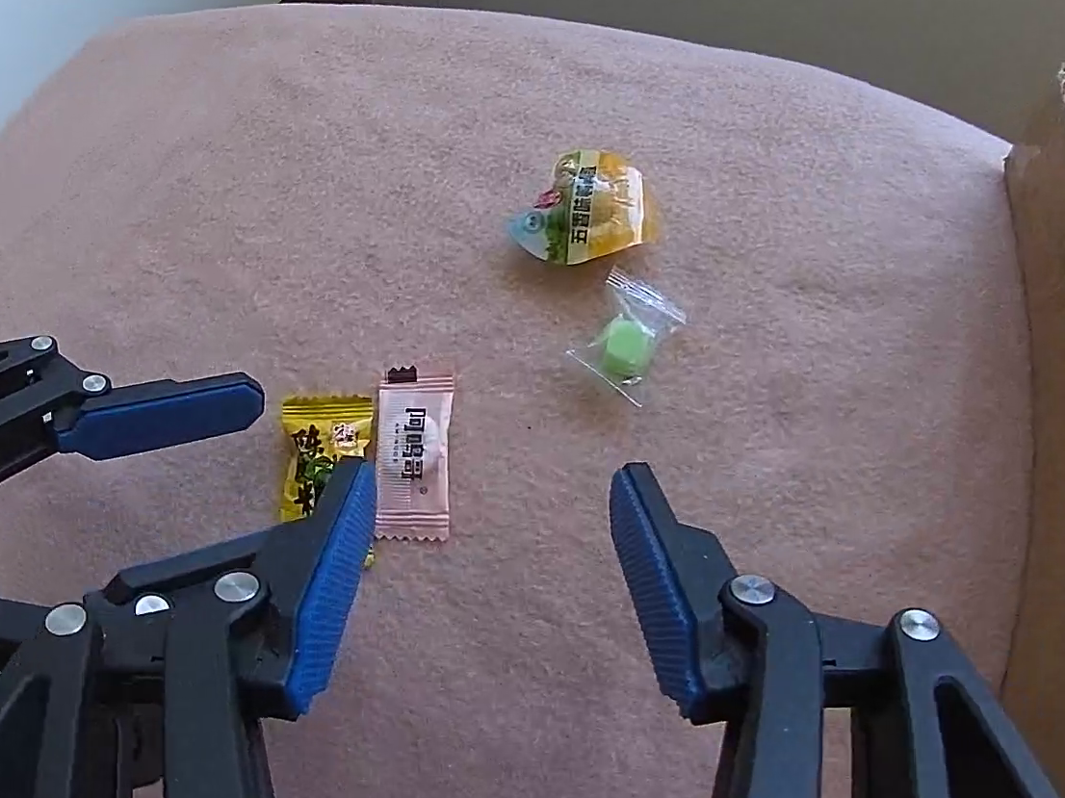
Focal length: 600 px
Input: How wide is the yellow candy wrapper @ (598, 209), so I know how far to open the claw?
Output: 4.5 cm
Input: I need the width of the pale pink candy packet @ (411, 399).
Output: 1.9 cm
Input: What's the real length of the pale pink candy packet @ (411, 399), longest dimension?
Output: 4.7 cm
